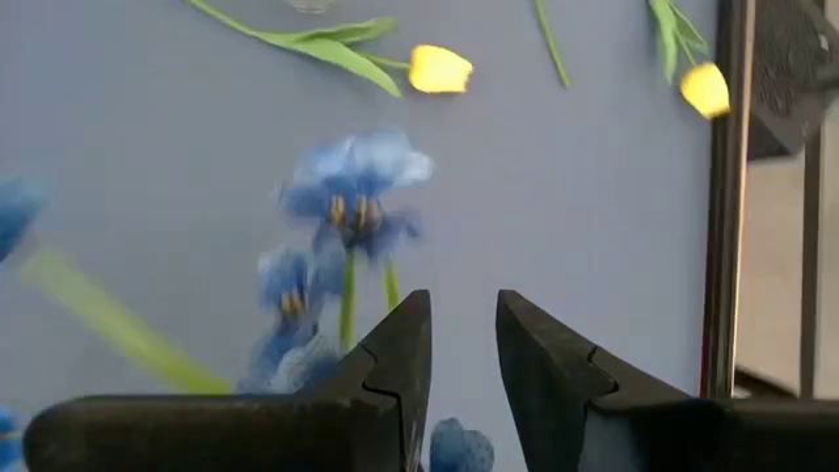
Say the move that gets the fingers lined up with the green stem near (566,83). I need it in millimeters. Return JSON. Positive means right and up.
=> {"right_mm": 121, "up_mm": 54}
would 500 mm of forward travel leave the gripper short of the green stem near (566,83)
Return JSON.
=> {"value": false}
